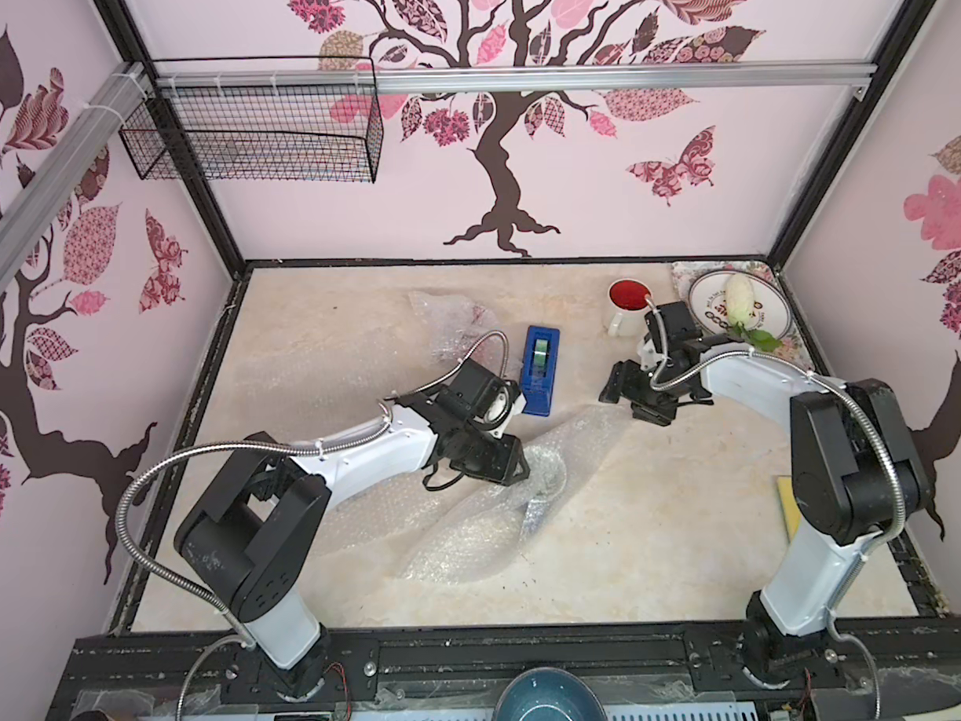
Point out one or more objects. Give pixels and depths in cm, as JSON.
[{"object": "black base rail", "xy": [925, 675], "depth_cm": 74.5}, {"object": "black wire basket", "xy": [305, 133], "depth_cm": 80.6}, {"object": "blue ceramic bowl", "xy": [543, 713], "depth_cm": 71.0}]
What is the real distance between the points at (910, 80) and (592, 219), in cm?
57.4
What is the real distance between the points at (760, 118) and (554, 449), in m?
0.717
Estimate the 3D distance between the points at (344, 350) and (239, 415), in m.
0.212
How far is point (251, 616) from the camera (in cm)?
46.3
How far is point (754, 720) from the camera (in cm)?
71.7
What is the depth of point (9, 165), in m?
0.677
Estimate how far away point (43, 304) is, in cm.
72.5
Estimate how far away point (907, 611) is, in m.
0.802
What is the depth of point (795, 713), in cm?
74.0
